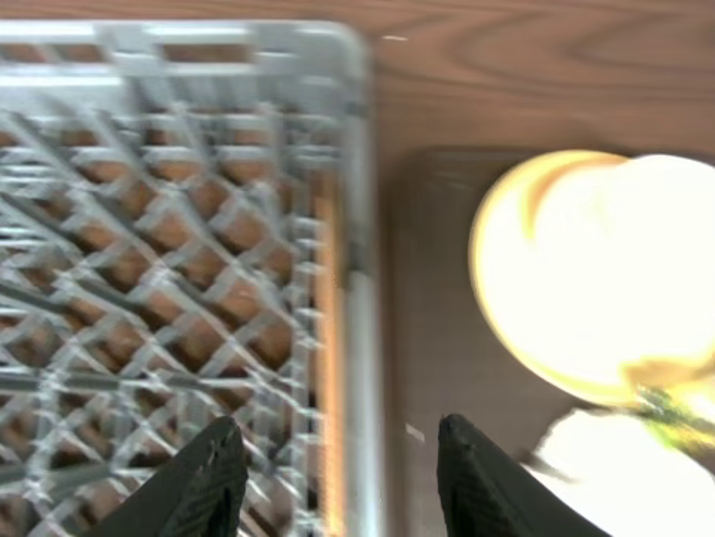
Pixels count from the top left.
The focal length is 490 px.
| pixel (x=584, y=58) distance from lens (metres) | 0.43 |
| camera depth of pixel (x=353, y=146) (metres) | 0.28 |
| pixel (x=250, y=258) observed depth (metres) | 0.34 |
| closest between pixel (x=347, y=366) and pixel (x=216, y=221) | pixel (x=347, y=366) |
